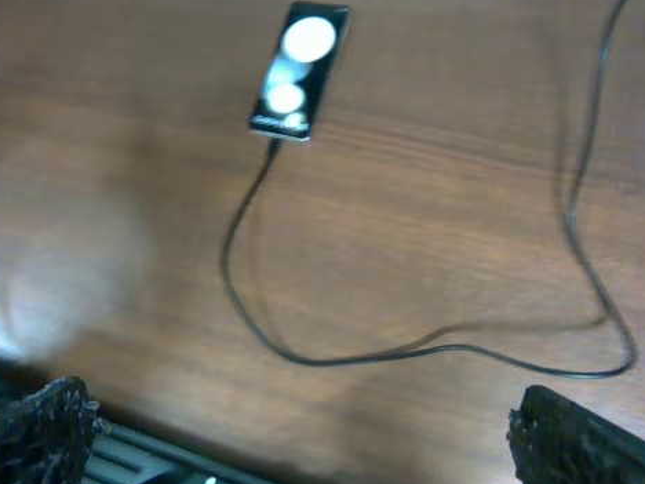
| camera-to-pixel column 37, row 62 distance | 567 millimetres. |
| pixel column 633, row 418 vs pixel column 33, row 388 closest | Pixel column 633, row 418. |
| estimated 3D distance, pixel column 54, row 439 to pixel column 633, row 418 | 426 millimetres. |
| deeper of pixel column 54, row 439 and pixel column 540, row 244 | Pixel column 540, row 244. |
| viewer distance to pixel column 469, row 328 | 401 millimetres. |
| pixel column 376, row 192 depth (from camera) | 446 millimetres. |
